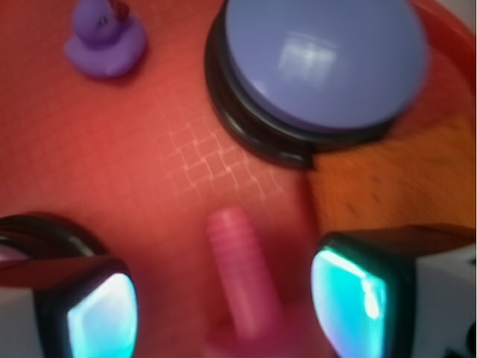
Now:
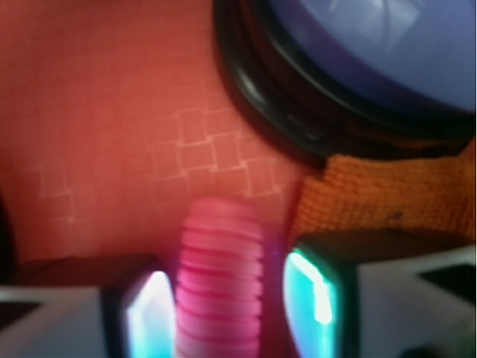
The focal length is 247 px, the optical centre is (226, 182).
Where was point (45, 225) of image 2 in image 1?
[134, 244]
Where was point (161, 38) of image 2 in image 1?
[162, 115]
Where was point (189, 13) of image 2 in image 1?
[172, 94]
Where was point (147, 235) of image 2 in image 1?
[195, 227]
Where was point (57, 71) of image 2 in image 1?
[105, 153]
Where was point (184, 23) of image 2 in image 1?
[172, 101]
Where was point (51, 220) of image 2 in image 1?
[137, 240]
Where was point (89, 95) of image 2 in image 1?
[132, 161]
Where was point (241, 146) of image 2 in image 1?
[229, 161]
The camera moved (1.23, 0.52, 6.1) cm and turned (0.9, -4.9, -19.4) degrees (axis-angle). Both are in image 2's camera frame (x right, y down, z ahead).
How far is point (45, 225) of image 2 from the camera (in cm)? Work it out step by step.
In image 1: (134, 244)
Lens distortion: too large to triangulate
Estimated depth ≈ 7.9 cm
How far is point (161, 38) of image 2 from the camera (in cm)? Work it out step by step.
In image 1: (162, 115)
Lens distortion: too large to triangulate
Estimated depth ≈ 8.3 cm
